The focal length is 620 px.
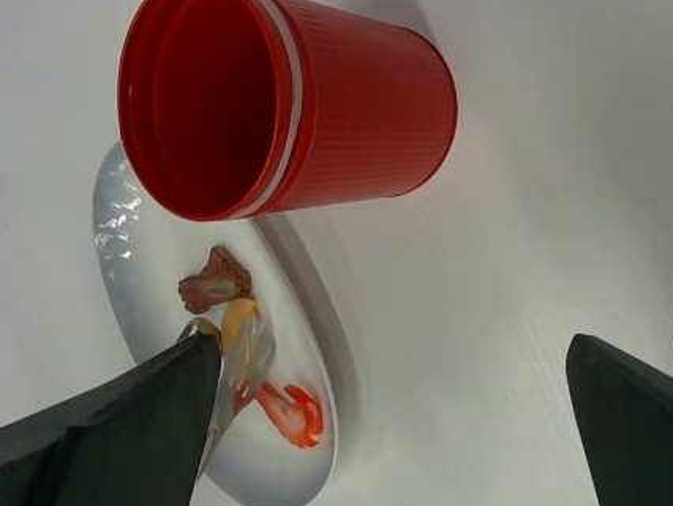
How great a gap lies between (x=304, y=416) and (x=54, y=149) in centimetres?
37.3

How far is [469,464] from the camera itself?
389 mm

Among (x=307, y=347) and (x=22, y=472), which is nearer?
(x=22, y=472)

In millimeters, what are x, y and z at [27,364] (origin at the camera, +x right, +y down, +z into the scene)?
(-346, 126, 727)

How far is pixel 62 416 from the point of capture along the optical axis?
3.87 inches

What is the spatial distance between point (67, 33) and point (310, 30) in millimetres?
409

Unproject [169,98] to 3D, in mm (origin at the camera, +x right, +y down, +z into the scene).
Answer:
(-83, -77, 321)

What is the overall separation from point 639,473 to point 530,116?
0.26 meters

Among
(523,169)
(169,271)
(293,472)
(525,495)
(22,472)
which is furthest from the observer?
(169,271)

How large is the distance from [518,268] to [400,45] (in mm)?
140

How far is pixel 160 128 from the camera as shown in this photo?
12.56 inches

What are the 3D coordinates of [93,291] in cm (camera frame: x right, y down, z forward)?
(-23.3, 3.8, 62.1)

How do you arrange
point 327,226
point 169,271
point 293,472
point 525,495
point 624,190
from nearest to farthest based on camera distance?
1. point 624,190
2. point 525,495
3. point 327,226
4. point 293,472
5. point 169,271

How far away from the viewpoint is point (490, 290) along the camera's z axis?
36.3 centimetres

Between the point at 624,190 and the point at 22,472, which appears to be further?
the point at 624,190

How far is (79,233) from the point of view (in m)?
0.62

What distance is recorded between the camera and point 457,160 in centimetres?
36.5

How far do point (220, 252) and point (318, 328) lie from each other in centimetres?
9.8

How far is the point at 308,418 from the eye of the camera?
0.45 metres

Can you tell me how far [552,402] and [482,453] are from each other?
6.2 centimetres

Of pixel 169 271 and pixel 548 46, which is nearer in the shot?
pixel 548 46

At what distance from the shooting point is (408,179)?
35.8 centimetres

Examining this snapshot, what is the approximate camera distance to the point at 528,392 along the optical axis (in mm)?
357
